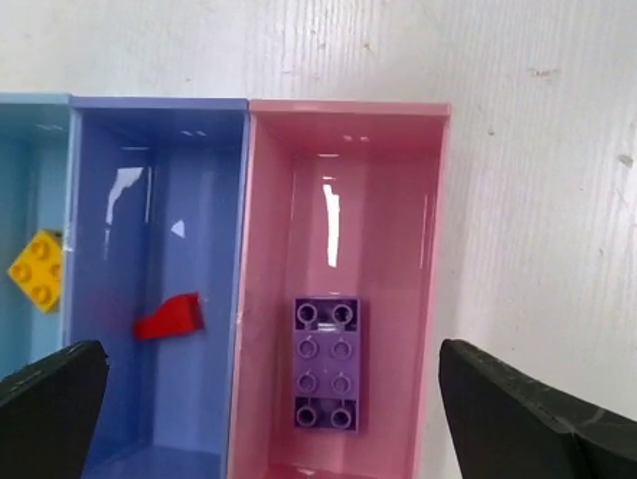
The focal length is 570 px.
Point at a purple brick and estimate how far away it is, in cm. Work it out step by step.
Position in the image: (329, 319)
Edge pixels: (327, 296), (327, 429)
Size in pixels = 429 − 296 = 133 px
True size ≈ 6.2 cm
Depth = focal length × true size ÷ size in pixels = 570 × 6.2 ÷ 133 = 26.6 cm
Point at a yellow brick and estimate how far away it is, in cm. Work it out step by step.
Position in the image: (33, 271)
Edge pixels: (35, 235), (35, 305)
Size in pixels = 305 − 235 = 70 px
True size ≈ 3.5 cm
Depth = focal length × true size ÷ size in pixels = 570 × 3.5 ÷ 70 = 28.5 cm
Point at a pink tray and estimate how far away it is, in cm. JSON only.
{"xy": [340, 221], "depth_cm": 27.6}
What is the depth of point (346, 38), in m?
0.272
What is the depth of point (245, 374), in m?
0.227
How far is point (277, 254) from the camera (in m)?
0.262
